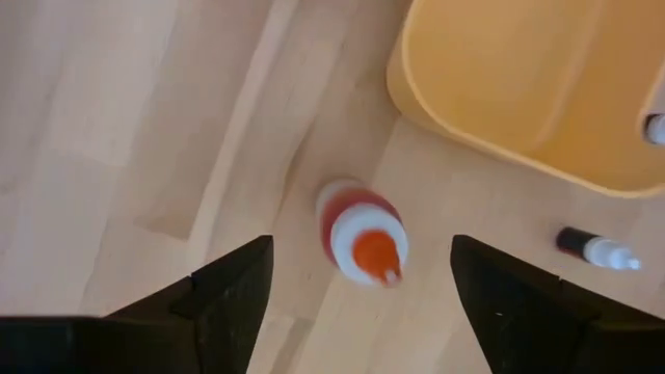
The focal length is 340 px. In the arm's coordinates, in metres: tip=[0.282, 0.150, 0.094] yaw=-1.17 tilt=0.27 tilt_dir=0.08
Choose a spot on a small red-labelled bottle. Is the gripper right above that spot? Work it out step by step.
Small red-labelled bottle: at (364, 234)
Spot straight below the gripper: (364, 246)
Offset right in the picture ≈ 0.001 m
Offset up in the picture ≈ 0.004 m
Picture right, in the arm's axes = (cos(yaw), sin(yaw)) = (cos(-1.17), sin(-1.17)) = (0.390, -0.921)
Picture up, in the arm's axes = (-sin(yaw), cos(yaw)) = (0.921, 0.390)
Move = offset right × picture right + offset up × picture up = 0.001 × (0.390, -0.921) + 0.004 × (0.921, 0.390) = (0.004, 0.001) m
Target = tip + move = (0.282, 0.150) + (0.004, 0.001) = (0.286, 0.151) m
Distance to move = √(0.004² + 0.001²) = 0.004 m
Lined up (within 0.02 m)? 0.004 < 0.02, so yes
